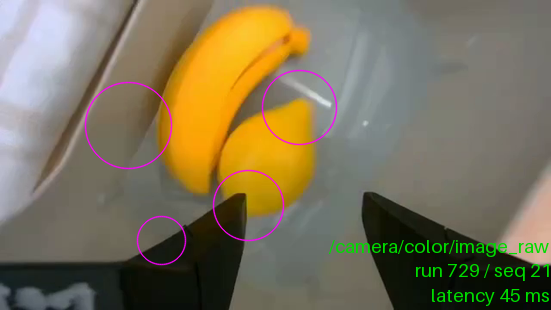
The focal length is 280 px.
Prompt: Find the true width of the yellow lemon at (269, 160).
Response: 4.2 cm

